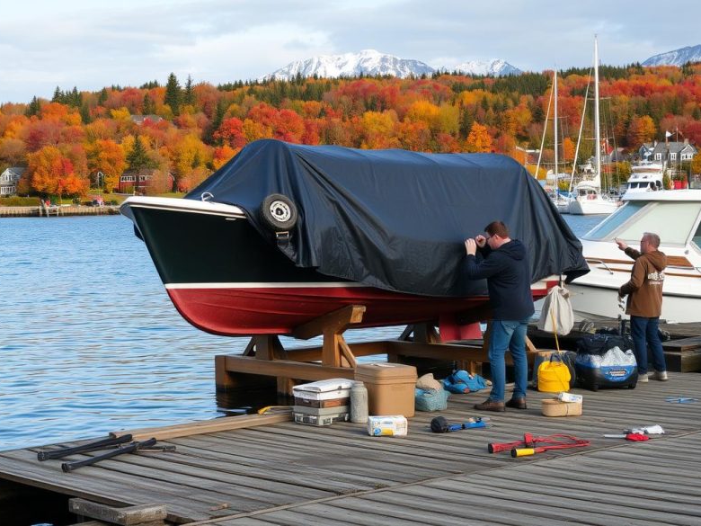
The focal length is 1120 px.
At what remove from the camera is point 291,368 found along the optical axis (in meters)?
13.5

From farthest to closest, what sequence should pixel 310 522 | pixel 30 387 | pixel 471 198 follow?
pixel 30 387
pixel 471 198
pixel 310 522

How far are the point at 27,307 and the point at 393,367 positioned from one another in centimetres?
2703

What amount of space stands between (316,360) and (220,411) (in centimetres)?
180

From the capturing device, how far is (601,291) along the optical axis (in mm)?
20298

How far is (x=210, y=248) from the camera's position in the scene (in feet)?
41.6

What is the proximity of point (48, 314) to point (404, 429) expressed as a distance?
2501cm

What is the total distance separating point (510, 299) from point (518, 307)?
0.11 metres

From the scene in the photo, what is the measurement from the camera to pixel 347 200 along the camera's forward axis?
13.1 m

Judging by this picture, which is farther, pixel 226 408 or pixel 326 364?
pixel 226 408

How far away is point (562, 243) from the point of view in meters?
15.5

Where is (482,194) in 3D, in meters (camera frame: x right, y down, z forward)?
(1.73, -0.90, 14.77)

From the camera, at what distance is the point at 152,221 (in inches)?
497

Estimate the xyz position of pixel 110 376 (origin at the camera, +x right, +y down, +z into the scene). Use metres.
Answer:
(-4.53, 2.14, 21.02)

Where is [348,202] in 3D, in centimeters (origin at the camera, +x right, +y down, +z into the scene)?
(-3, -71, 1312)

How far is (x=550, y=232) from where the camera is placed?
1531 centimetres

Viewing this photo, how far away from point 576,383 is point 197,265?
15.5 ft

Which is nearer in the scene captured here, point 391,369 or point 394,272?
point 391,369

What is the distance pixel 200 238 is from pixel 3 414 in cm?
648

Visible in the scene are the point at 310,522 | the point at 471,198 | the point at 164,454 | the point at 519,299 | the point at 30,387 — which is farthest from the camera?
the point at 30,387

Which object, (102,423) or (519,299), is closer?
(519,299)

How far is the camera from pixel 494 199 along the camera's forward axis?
14.8 meters

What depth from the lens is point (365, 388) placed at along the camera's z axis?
11.0 meters
